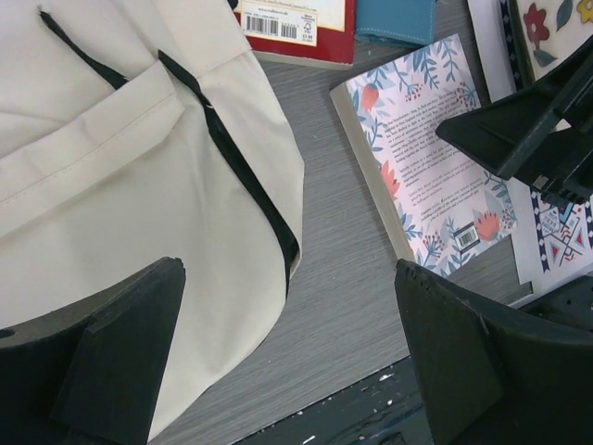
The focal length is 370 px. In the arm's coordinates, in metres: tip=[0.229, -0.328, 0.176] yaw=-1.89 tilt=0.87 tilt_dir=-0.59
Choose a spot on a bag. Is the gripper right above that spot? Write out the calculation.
Bag: pixel (149, 148)
Where the gripper would land: (240, 242)
Gap right in the picture ~ -0.058 m
Gap up in the picture ~ 0.062 m
Picture right, in the arm's axes = (cos(yaw), sin(yaw)) = (cos(-1.89), sin(-1.89)) = (-0.314, -0.949)
Picture up, in the arm's axes = (-sin(yaw), cos(yaw)) = (0.949, -0.314)
Move = gap right * picture right + gap up * picture up = -0.058 * (-0.314, -0.949) + 0.062 * (0.949, -0.314) = (0.077, 0.036) m
New position = tip + move = (0.229, -0.328) + (0.077, 0.036) = (0.306, -0.292) m
Length of the move = sqrt(0.077**2 + 0.036**2) = 0.085 m
Lined up (within 0.02 m)? 0.085 >= 0.02, so no
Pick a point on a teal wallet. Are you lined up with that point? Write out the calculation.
Teal wallet: pixel (390, 22)
Where the gripper would land: (240, 242)
Gap right in the picture ~ 0.131 m
Gap up in the picture ~ 0.181 m
Picture right, in the arm's axes = (cos(yaw), sin(yaw)) = (cos(-1.89), sin(-1.89)) = (-0.314, -0.949)
Picture up, in the arm's axes = (-sin(yaw), cos(yaw)) = (0.949, -0.314)
Move = gap right * picture right + gap up * picture up = 0.131 * (-0.314, -0.949) + 0.181 * (0.949, -0.314) = (0.131, -0.181) m
New position = tip + move = (0.229, -0.328) + (0.131, -0.181) = (0.360, -0.509) m
Length of the move = sqrt(0.131**2 + (-0.181)**2) = 0.223 m
Lined up (within 0.02 m)? 0.223 >= 0.02, so no
